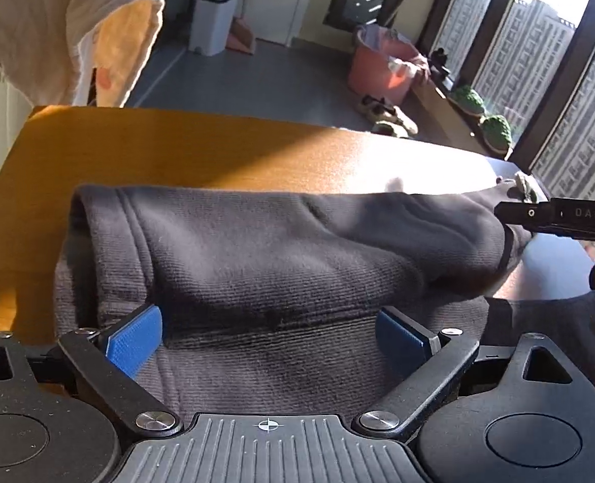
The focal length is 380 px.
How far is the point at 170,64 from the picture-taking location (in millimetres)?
1572

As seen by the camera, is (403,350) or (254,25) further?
(254,25)

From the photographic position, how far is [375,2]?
2.09 metres

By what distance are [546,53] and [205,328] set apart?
174.2cm

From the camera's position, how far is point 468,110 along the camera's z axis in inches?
63.06

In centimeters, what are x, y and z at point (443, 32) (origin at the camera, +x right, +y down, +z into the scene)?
(98.8, -133.7, 207.8)

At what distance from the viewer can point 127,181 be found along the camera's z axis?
22.9 cm

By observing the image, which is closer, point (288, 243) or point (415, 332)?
point (415, 332)

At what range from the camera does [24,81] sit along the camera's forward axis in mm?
246

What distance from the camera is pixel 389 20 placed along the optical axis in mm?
2141

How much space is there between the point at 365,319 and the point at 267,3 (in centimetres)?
237.6

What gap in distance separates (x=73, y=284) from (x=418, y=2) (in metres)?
2.65

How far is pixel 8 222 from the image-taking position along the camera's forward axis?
17.3 centimetres

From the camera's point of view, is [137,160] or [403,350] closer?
[403,350]

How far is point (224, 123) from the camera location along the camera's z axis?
12.28 inches

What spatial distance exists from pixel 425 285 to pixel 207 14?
1891 millimetres

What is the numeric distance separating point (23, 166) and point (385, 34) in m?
2.28

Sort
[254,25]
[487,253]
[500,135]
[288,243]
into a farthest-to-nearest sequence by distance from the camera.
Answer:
[254,25] → [500,135] → [487,253] → [288,243]

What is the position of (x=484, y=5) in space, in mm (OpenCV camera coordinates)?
(1105, -1313, 1662)

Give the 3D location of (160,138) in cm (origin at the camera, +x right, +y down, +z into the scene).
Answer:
(-10.5, -7.8, 27.1)

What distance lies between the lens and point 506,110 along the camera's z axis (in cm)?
148.7

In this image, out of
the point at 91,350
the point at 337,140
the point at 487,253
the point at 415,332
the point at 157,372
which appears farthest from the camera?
the point at 337,140

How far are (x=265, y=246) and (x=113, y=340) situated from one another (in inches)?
4.25
